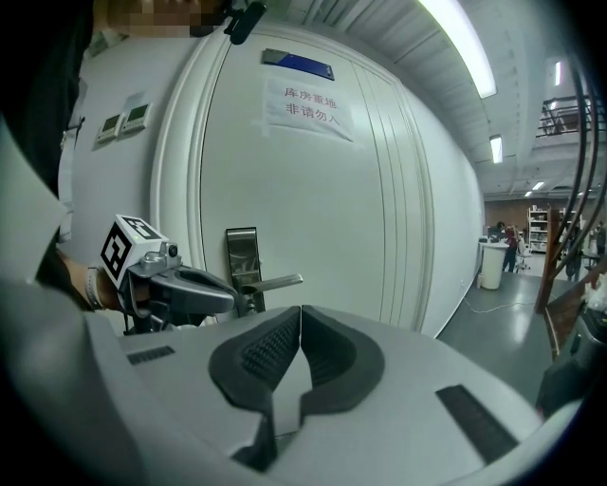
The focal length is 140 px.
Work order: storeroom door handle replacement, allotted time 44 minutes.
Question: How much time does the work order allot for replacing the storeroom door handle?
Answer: 44 minutes

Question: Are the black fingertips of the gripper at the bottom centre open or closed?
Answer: Closed, tips touching

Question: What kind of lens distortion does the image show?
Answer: Wide-angle fisheye distortion

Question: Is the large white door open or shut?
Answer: Shut

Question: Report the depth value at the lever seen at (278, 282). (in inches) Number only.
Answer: 11.8

